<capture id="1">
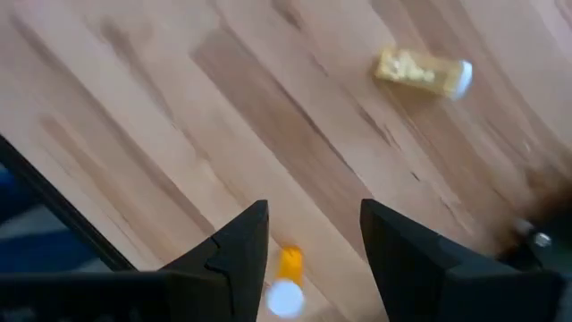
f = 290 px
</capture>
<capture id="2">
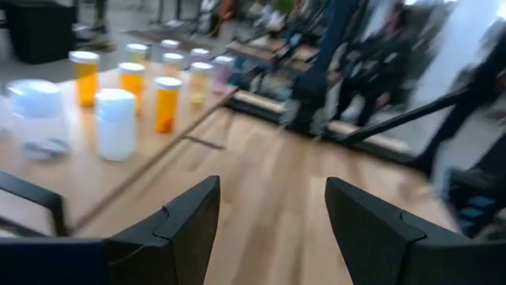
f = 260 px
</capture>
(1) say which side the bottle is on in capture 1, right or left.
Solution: Right
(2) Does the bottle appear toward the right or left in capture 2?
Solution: Left
